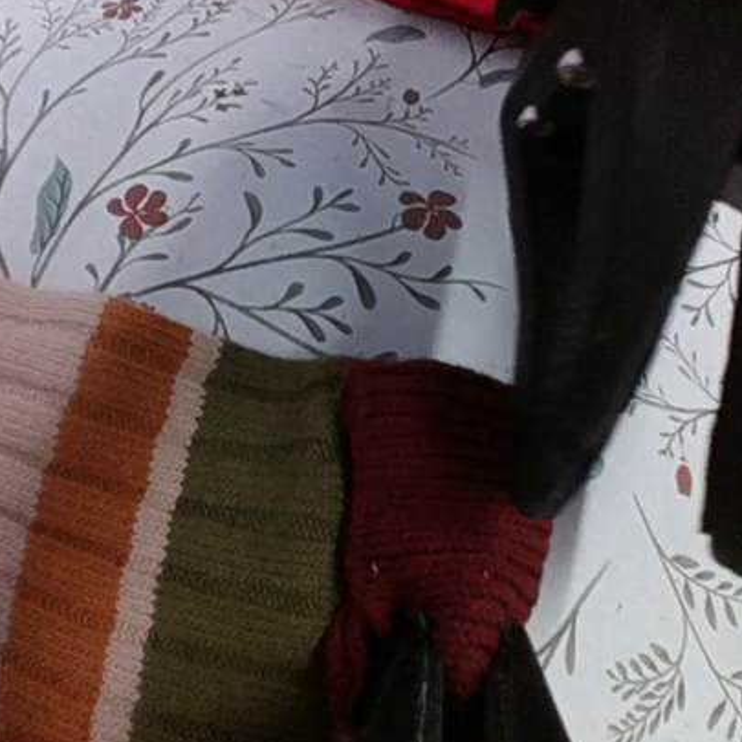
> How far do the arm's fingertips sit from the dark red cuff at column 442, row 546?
2.1 cm from the fingertips.
